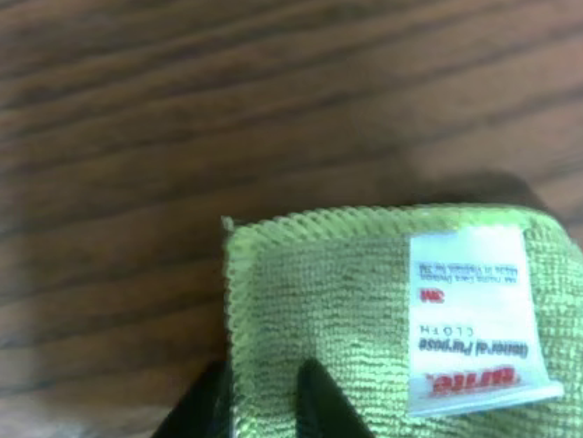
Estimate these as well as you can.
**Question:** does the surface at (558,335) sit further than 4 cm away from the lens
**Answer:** yes

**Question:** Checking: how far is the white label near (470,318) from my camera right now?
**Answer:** 9.2 cm

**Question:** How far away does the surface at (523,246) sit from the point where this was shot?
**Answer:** 9.3 cm

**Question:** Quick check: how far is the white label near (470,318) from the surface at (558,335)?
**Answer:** 1.9 cm

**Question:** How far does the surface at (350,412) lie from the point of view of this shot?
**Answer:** 7.0 cm

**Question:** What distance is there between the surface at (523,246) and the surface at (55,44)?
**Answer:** 9.8 cm

